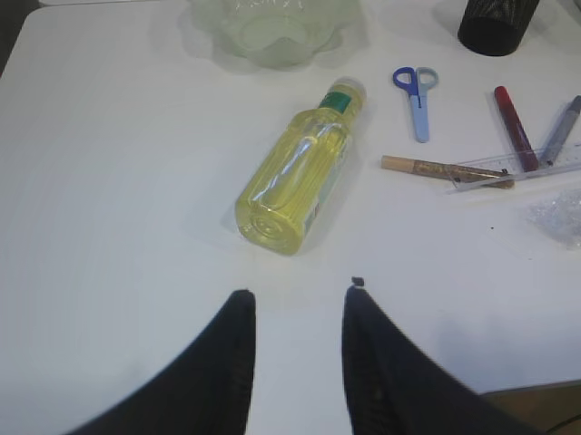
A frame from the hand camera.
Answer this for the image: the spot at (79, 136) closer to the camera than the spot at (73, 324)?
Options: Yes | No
No
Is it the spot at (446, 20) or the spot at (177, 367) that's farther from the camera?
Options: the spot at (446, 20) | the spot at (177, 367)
the spot at (446, 20)
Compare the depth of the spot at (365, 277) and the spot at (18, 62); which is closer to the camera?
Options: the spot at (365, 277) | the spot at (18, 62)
the spot at (365, 277)
